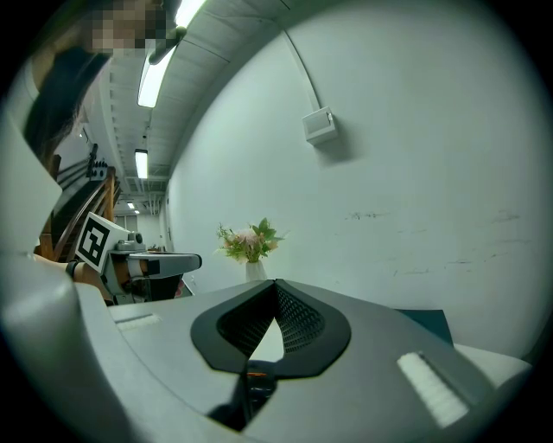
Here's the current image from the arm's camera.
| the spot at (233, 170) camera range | 639 mm. |
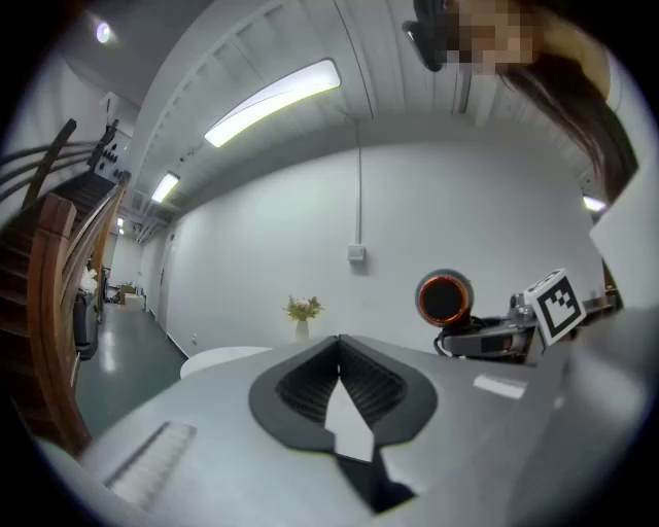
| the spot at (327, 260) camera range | 894 mm. |
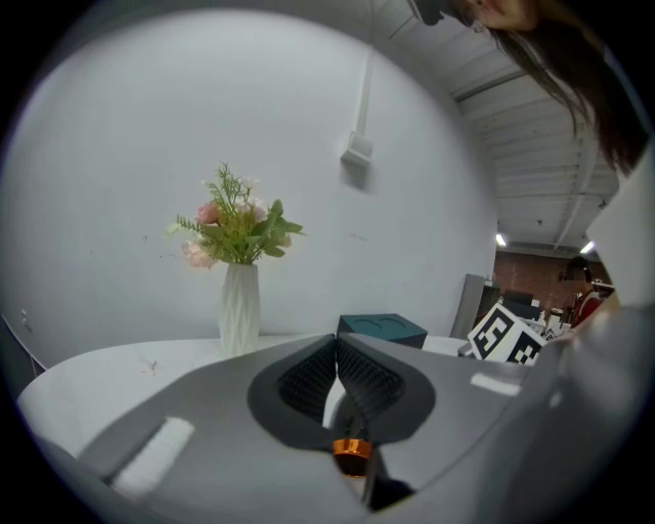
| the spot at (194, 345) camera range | 261 mm. |
